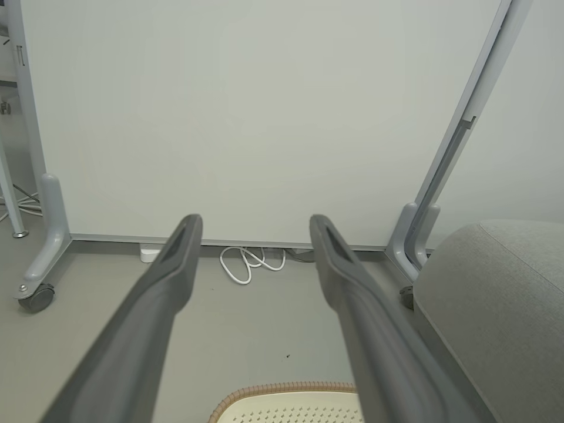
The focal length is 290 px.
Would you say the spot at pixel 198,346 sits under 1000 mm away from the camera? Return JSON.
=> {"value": true}
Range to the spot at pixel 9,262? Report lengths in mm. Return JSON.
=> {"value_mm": 679}
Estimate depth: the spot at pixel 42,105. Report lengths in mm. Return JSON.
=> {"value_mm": 544}
